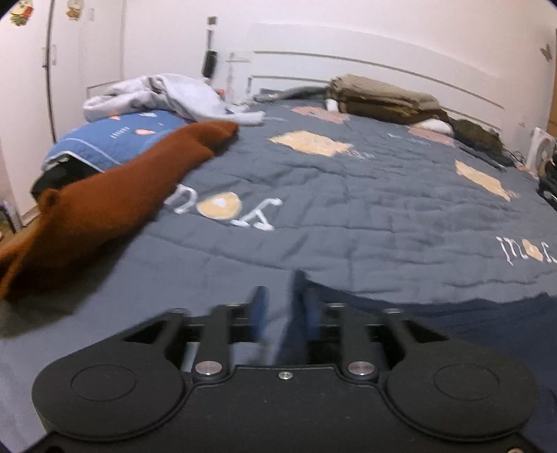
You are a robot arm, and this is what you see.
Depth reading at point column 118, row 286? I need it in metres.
0.212
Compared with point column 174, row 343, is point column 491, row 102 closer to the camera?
no
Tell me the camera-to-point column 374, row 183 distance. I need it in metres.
0.450
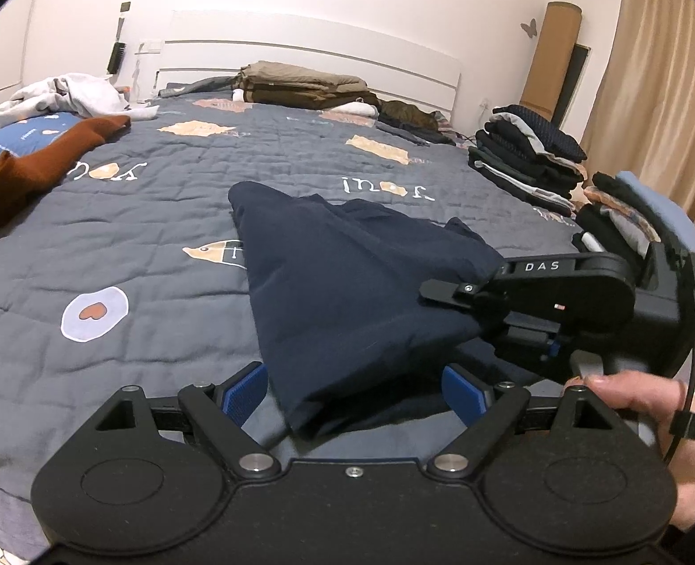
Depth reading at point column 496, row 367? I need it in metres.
0.250
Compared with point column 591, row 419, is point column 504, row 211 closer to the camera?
no
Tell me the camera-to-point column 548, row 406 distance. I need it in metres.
0.081
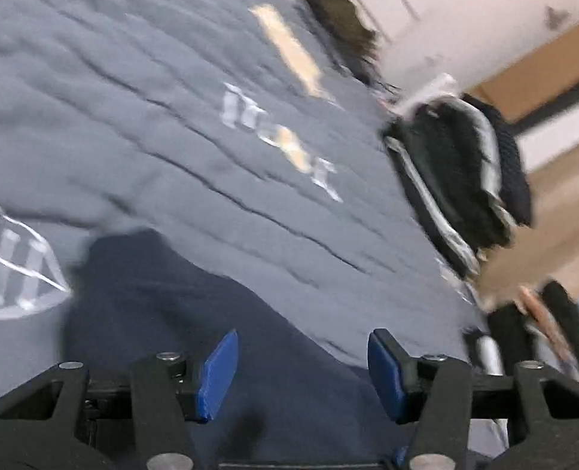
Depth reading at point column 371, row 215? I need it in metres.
0.604
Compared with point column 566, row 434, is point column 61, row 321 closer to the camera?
no
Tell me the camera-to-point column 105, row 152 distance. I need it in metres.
0.226
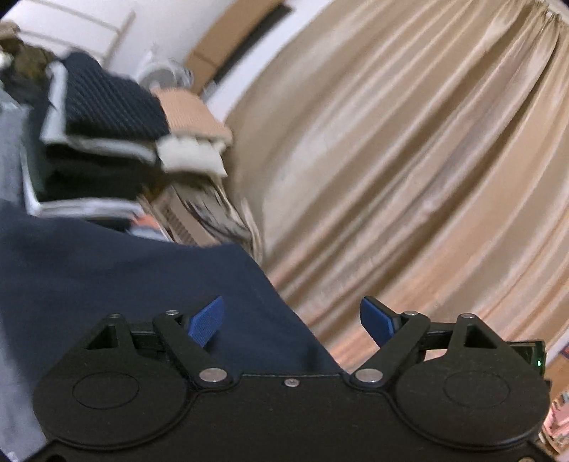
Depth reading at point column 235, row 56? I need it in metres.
1.247
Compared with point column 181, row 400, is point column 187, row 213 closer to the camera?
no
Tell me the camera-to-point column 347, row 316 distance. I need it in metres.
0.959
